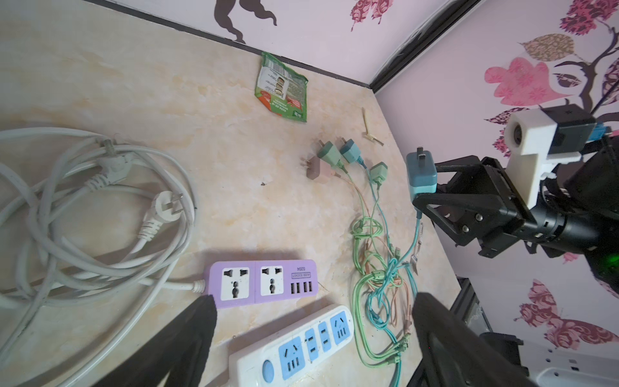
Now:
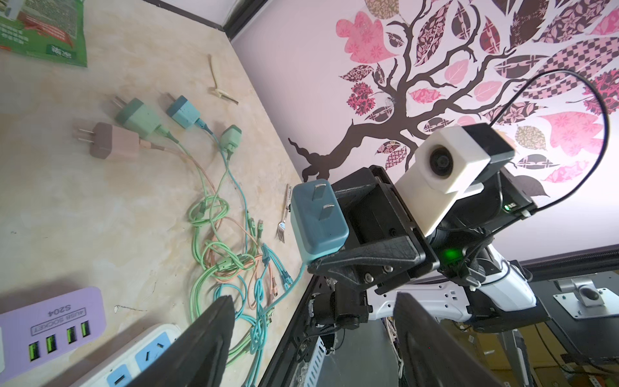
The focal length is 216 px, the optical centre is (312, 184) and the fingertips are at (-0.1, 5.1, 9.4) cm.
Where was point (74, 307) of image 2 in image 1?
[306, 270]
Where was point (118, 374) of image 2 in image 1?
[322, 326]
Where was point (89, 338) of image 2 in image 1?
[310, 294]
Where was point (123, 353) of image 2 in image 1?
[324, 314]
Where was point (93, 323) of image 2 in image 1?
[313, 284]
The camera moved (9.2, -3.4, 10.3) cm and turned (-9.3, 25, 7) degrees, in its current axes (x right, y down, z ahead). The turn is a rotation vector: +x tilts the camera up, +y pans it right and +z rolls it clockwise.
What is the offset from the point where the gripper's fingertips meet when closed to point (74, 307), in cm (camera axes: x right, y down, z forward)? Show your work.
Match in image 1: (306, 270)
Lens distortion: small
Without the rotation = (306, 270) rotated by (9.3, -25, -7) degrees = (217, 244)
Disparity in x = 217 − 74 = 143 px
Pixels from centre = 217 − 312 = -95 px
Depth = (focal length × move right − pixels from centre × move ahead) ÷ disparity = (216 × 9.2 − (-95) × 10.3) ÷ 143 = (1987.2 − (-978.5)) ÷ 143 = 2965.7 ÷ 143 = 20.7 cm
Right of the camera ≈ -22.9 cm
Down from the camera ≈ 11.0 cm
From the fingertips = (right, down, depth) − fingertips = (-22.9, 11.0, 20.7) − (-0.1, 5.1, 9.4) = (-22.8, 5.9, 11.3) cm
Would the fingertips close on that exact spot? no
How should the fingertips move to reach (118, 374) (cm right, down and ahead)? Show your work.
Match in image 1: (322, 326)
Lens distortion: small
Without the rotation = (322, 326) rotated by (9.3, -25, -7) degrees = (242, 290)
Disparity in x = 242 − 118 = 124 px
Pixels from centre = 242 − 312 = -70 px
Depth = (focal length × move right − pixels from centre × move ahead) ÷ disparity = (216 × 9.2 − (-70) × 10.3) ÷ 124 = (1987.2 − (-721)) ÷ 124 = 2708.2 ÷ 124 = 21.8 cm
Right of the camera ≈ -19.6 cm
Down from the camera ≈ 17.9 cm
From the fingertips = (right, down, depth) − fingertips = (-19.6, 17.9, 21.8) − (-0.1, 5.1, 9.4) = (-19.5, 12.8, 12.4) cm
Would the fingertips close on that exact spot? no
